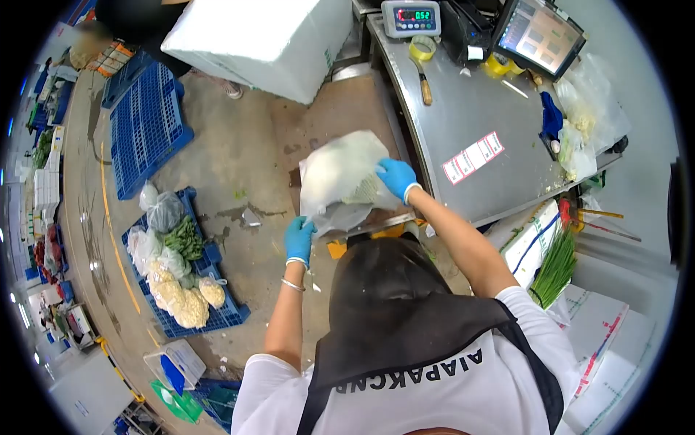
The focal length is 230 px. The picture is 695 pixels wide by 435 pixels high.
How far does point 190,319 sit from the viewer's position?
45.67 inches

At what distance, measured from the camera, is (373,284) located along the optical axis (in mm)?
525

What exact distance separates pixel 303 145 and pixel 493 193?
0.71 meters

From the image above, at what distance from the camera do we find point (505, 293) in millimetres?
260

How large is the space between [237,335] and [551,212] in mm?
2334

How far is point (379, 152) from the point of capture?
693mm

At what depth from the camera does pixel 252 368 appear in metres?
0.28

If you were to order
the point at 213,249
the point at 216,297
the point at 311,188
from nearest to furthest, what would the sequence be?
the point at 311,188 → the point at 216,297 → the point at 213,249

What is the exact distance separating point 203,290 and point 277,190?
2.801ft

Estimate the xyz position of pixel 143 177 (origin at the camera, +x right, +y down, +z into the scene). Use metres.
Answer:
(-1.802, -0.351, 1.342)

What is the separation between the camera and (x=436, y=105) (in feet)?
1.97

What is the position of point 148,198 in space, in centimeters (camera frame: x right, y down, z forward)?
(-161.8, -15.2, 128.2)

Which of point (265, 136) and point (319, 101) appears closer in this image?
point (319, 101)

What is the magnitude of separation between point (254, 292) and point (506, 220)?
1.68m

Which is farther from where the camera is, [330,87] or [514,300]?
[330,87]

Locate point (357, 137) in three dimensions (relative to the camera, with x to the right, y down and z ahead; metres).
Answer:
(0.034, -0.257, 0.692)

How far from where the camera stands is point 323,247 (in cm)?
146.5

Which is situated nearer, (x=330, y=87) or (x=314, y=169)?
(x=314, y=169)

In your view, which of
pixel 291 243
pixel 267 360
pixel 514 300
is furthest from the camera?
pixel 291 243

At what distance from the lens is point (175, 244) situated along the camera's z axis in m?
1.14

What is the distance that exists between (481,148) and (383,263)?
48.5 cm

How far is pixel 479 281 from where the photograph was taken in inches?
13.15

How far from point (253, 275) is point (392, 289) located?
1293mm
